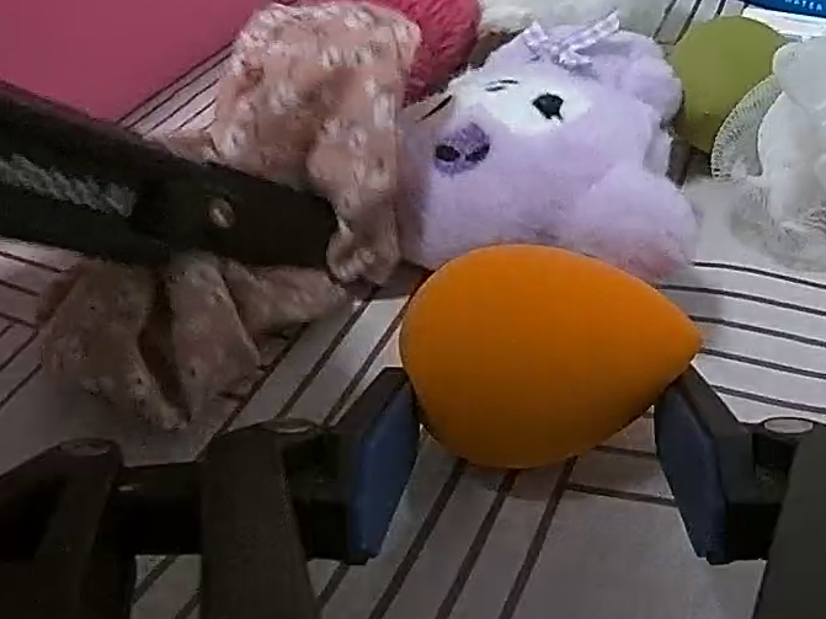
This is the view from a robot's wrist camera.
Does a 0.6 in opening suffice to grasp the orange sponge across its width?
nope
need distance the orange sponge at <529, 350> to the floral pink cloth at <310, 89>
approximately 3.0 in
